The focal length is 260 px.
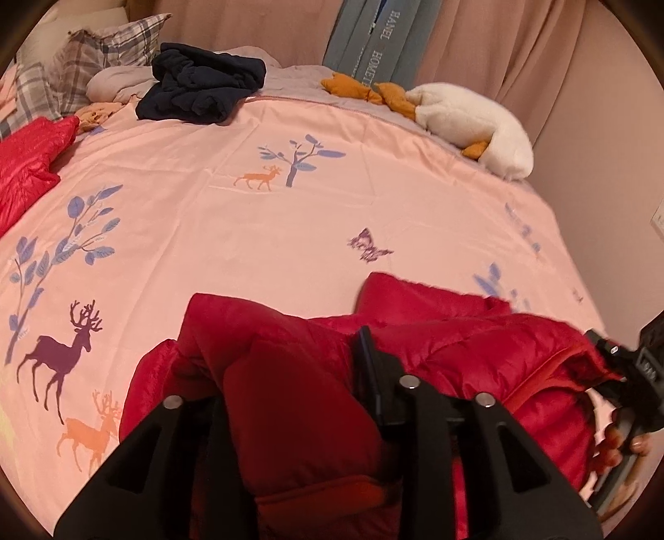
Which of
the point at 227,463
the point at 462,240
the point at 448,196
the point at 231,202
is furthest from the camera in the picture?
the point at 448,196

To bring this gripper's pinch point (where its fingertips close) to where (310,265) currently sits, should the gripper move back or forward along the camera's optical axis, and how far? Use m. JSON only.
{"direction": "forward", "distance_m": 0.132}

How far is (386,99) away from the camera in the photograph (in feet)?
2.370

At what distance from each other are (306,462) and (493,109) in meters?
0.917

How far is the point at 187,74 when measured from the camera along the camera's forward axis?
37.7 cm

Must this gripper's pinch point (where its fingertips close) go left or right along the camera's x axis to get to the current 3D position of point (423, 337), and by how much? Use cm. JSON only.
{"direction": "right", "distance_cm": 5.5}

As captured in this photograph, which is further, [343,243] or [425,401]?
[343,243]

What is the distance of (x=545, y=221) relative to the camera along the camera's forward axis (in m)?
0.604

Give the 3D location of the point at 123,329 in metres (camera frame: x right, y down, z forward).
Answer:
(-0.170, 0.049, 0.155)

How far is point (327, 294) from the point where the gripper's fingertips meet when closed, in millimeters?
113

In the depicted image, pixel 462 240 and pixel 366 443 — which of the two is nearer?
pixel 366 443

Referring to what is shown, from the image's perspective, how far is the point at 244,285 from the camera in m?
0.223

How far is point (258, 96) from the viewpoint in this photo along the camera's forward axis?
479mm

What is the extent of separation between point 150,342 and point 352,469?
18.1 cm

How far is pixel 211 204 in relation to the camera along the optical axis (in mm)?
282

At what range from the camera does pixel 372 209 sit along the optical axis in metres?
0.367

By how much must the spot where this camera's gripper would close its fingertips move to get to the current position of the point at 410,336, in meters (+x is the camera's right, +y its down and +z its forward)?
(0.047, 0.004, 0.010)

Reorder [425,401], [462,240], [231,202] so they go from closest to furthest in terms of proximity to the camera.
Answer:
[425,401], [231,202], [462,240]

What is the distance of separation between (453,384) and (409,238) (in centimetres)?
26.0

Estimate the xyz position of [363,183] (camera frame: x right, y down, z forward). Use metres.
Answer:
(0.058, -0.145, 0.416)

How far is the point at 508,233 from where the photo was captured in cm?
47.7

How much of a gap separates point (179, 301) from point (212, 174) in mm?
216

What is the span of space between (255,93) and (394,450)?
27.02 inches

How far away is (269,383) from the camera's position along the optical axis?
0.239 feet

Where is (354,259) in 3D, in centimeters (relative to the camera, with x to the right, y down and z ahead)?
(2.8, -1.1, 28.6)

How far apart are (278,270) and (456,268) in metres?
0.243

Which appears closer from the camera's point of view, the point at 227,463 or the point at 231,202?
the point at 227,463
